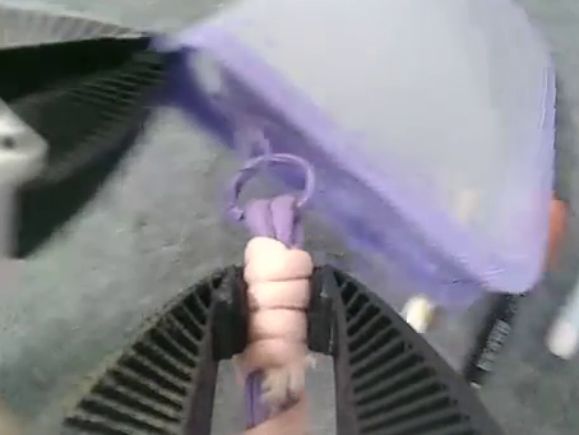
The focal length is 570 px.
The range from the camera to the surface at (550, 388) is 26.4 centimeters.
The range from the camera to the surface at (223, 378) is 27.2 centimeters.
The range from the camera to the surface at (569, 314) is 27.0 centimeters.
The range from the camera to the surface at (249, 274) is 13.5 centimeters.
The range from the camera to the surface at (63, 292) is 28.5 centimeters.
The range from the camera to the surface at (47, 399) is 27.3 centimeters.
